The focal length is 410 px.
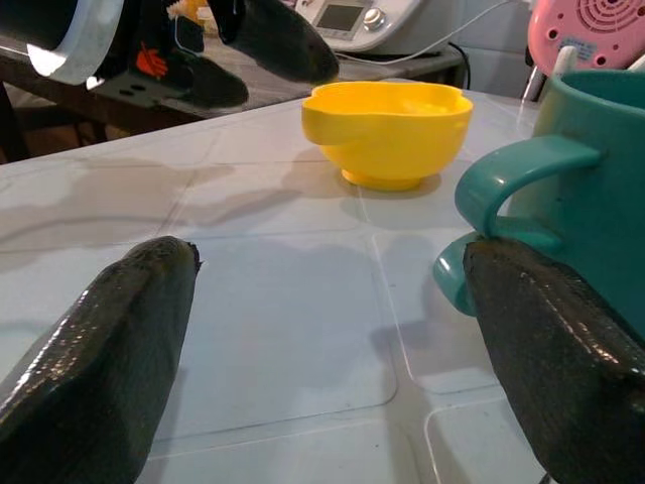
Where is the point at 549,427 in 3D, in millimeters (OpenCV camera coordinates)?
(38, 32, 67)

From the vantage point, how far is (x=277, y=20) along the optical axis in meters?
0.174

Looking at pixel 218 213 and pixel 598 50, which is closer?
pixel 218 213

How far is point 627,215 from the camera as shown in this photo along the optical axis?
3.91 inches

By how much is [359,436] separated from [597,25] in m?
0.538

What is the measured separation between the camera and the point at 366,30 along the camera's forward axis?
73.4cm

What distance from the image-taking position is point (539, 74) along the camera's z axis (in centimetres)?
53.6

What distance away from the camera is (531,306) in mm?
71

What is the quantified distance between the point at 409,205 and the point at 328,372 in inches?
5.64

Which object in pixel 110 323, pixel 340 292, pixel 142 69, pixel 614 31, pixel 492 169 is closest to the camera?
pixel 110 323

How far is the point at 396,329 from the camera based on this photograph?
0.538 feet

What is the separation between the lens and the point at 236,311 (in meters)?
0.169

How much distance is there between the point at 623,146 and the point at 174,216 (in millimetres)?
208

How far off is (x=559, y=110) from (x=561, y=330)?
0.077 m

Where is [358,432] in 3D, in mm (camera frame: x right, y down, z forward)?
(12, 61, 125)

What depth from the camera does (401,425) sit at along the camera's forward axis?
0.128m

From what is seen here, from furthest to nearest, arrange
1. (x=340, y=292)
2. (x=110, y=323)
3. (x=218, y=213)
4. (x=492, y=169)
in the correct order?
(x=218, y=213), (x=340, y=292), (x=492, y=169), (x=110, y=323)

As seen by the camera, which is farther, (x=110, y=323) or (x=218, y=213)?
(x=218, y=213)

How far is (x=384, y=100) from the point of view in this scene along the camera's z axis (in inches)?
12.74

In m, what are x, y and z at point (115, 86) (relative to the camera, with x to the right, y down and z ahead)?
(-0.083, -0.059, 0.164)

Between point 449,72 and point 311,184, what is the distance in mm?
712

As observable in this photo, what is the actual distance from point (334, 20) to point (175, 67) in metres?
0.710

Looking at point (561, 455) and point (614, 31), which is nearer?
point (561, 455)
